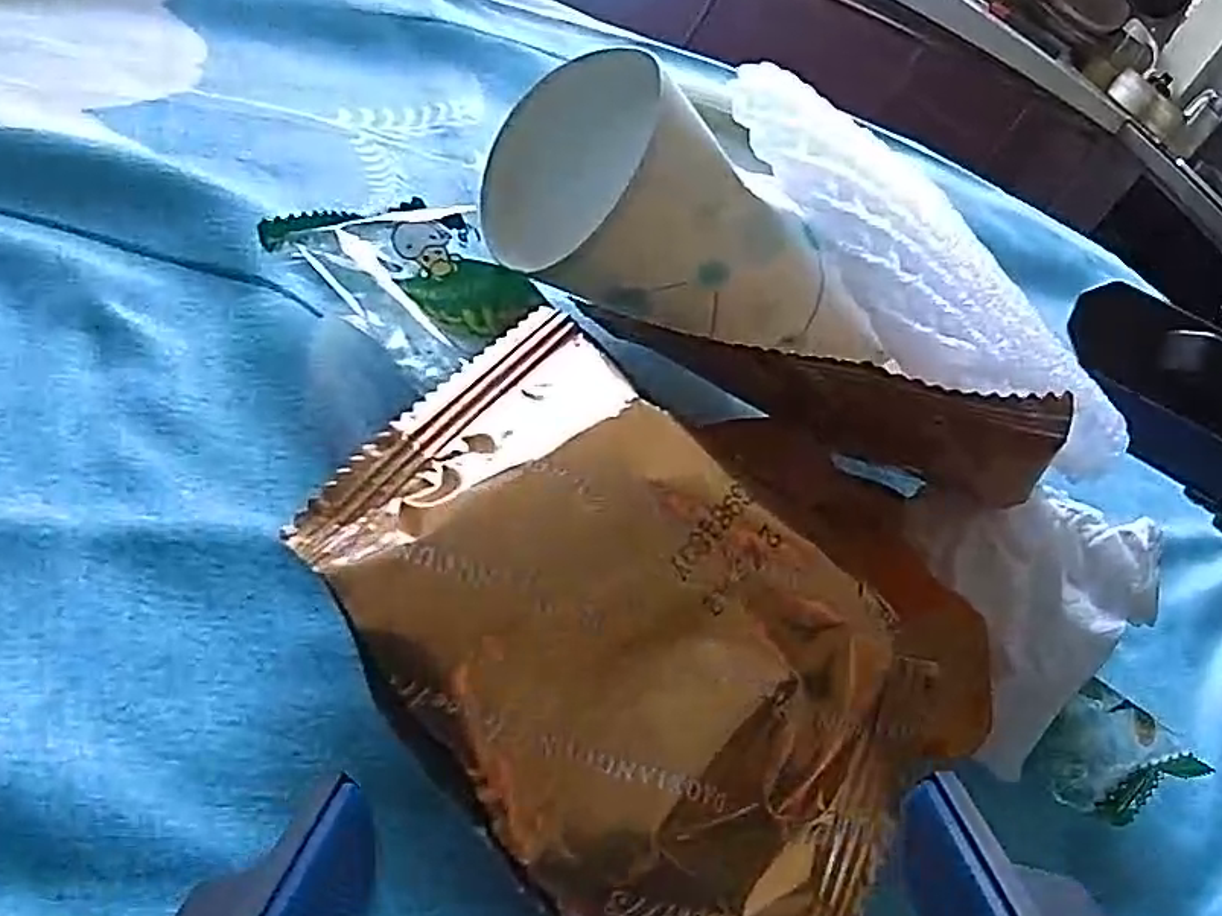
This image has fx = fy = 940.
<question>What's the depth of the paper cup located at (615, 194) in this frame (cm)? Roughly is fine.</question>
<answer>17 centimeters</answer>
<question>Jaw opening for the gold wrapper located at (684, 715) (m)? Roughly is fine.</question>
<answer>0.06 meters</answer>
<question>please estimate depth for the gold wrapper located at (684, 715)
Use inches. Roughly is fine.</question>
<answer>5 inches</answer>
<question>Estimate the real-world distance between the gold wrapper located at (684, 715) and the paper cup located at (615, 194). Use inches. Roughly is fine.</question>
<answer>4 inches</answer>
